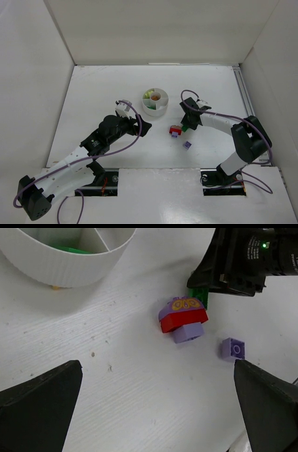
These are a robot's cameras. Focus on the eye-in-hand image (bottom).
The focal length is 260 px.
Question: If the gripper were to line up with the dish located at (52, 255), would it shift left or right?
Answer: left

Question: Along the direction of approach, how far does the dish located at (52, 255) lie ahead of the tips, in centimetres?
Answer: 12.7

